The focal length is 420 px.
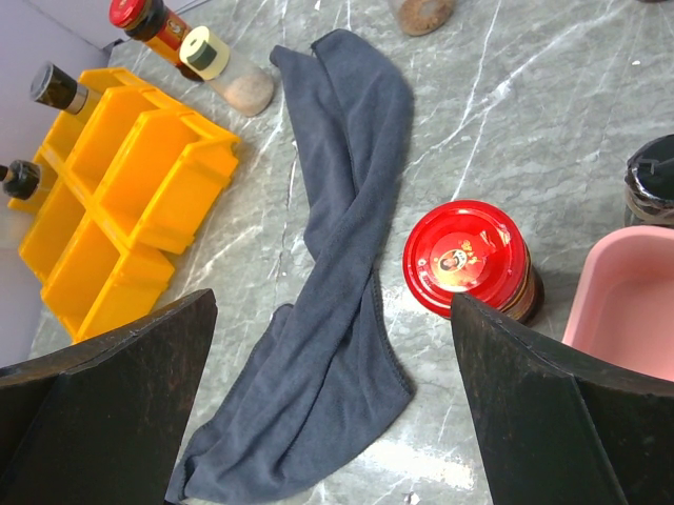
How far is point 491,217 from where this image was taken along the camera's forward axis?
0.220 meters

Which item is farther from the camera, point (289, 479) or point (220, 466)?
point (220, 466)

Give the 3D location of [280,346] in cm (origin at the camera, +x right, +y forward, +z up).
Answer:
(-6.2, 40.1, -9.3)

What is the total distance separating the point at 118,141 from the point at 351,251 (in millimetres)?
454

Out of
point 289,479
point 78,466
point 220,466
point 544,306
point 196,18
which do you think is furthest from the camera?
point 196,18

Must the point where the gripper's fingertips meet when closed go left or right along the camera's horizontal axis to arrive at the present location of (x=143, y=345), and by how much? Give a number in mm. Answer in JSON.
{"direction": "left", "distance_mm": 43}

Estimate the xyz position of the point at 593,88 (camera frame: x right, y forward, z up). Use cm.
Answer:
(20.6, 34.0, 13.4)

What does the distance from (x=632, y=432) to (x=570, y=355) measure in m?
0.036

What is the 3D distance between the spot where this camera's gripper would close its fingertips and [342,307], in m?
0.239

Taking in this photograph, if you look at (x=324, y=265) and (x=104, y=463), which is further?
(x=324, y=265)

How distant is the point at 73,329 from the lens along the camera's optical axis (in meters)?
0.553

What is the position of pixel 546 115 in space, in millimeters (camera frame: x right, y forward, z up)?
(173, 354, 117)

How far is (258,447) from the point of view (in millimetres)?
399

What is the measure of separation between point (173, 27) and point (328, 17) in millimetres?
208

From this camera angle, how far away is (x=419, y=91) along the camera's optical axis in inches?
16.71

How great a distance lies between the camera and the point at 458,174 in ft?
1.248

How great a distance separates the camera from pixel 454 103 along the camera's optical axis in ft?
1.315

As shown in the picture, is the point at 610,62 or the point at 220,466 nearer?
the point at 610,62

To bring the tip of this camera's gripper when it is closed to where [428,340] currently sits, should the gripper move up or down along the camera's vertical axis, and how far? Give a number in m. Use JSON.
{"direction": "down", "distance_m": 0.059}

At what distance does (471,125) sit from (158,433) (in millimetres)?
365

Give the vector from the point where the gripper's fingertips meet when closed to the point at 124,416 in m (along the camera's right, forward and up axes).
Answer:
(-0.044, -0.058, -0.019)

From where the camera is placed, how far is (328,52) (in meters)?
0.480

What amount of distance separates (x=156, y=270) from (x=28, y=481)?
1.600ft

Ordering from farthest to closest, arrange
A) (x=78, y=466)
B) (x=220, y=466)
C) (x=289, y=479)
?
(x=220, y=466) → (x=289, y=479) → (x=78, y=466)

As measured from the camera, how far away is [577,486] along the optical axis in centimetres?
6.9

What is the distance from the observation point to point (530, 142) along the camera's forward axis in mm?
355

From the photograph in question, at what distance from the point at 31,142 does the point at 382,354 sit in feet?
2.480
